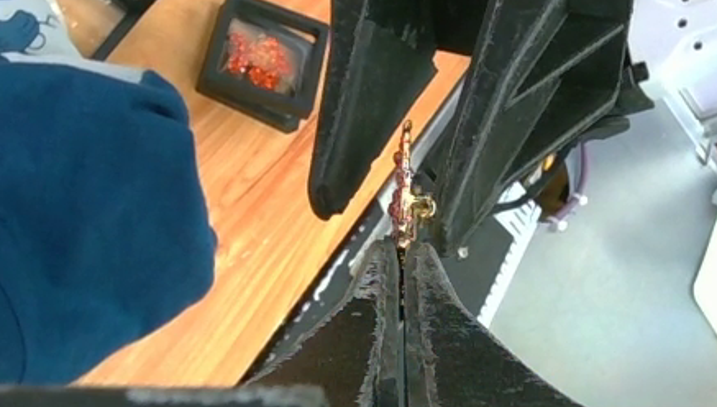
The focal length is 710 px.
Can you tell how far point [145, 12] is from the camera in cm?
41.5 cm
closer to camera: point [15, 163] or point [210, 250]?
Point [15, 163]
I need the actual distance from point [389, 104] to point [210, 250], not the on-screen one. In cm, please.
19.2 cm
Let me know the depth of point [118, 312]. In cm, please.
34.8 cm
